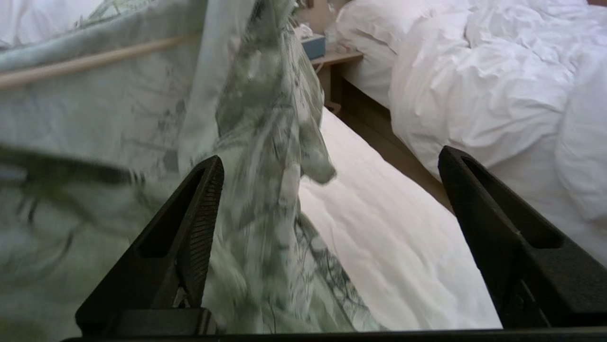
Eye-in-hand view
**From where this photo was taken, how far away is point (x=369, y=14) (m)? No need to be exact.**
Roughly 1.29 metres.

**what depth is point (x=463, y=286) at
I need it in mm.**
I'd say 415 millimetres.

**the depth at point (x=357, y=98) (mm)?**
Maybe 1651 millimetres.

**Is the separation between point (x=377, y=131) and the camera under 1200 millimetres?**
no

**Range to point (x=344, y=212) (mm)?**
The depth is 550 millimetres.

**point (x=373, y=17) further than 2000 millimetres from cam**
no

